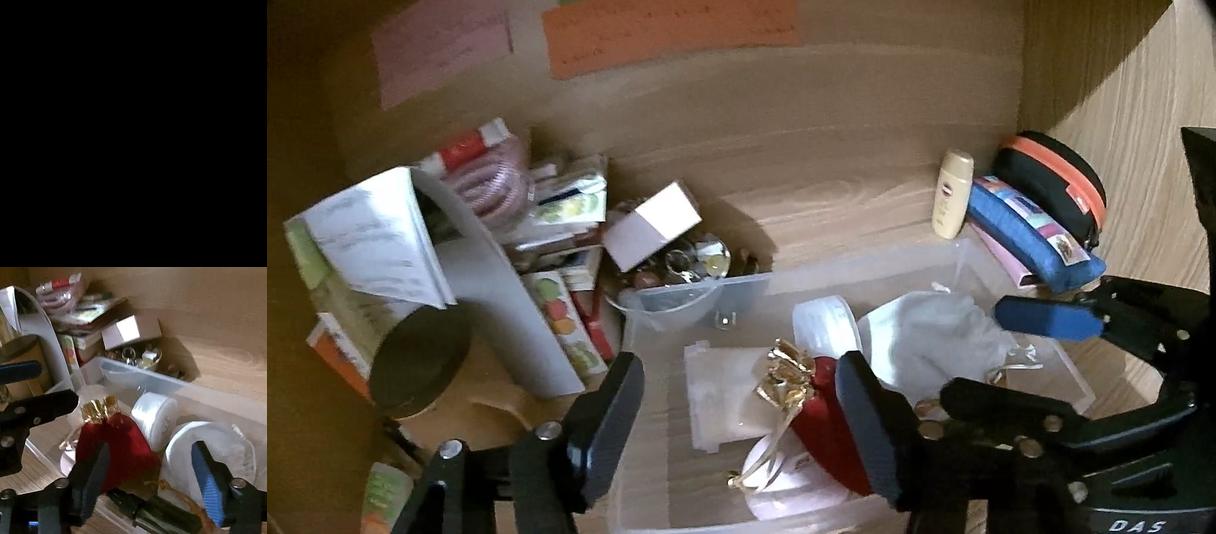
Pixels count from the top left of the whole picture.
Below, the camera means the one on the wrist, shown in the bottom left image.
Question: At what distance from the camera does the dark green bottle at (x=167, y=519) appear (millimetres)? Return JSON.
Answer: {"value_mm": 136}

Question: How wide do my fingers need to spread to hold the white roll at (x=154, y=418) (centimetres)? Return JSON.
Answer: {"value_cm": 5.4}

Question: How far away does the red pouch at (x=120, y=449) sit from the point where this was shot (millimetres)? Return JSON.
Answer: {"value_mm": 186}

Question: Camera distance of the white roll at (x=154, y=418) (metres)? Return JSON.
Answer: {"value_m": 0.196}

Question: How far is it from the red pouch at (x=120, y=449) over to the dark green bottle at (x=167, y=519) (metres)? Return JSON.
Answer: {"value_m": 0.082}

